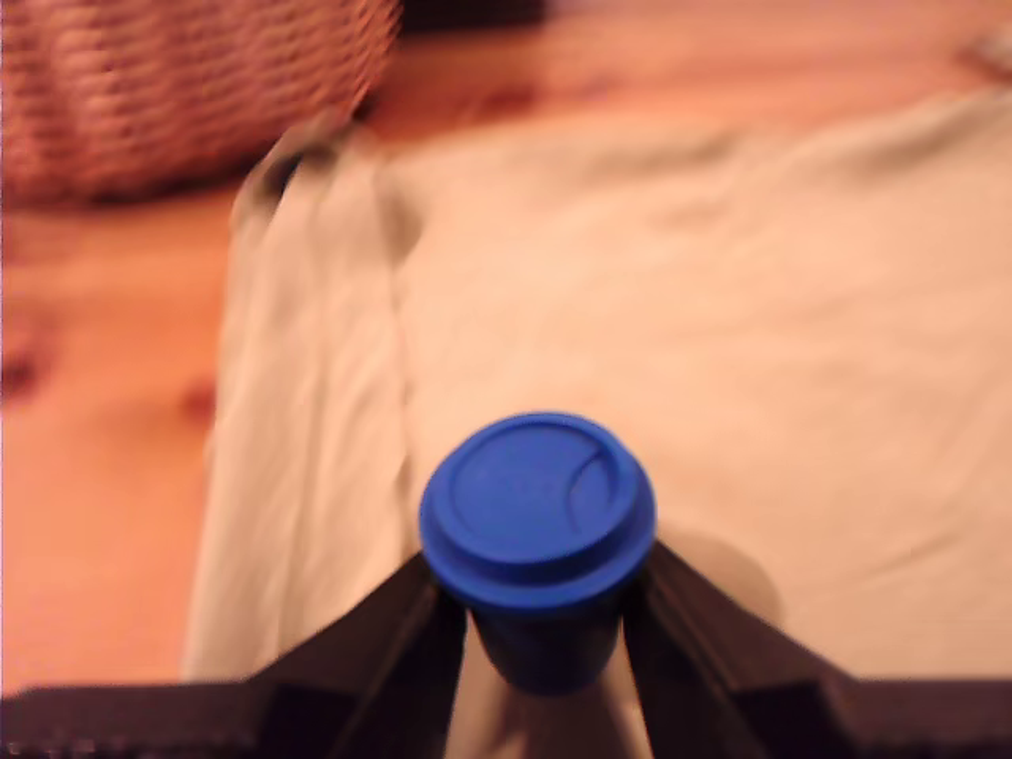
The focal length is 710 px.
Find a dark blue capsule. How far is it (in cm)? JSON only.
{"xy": [538, 530], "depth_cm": 9.7}
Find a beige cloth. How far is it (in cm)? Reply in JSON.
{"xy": [696, 315], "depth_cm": 21.9}
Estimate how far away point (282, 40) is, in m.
0.28
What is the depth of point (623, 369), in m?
0.20
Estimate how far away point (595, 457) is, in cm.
10.7
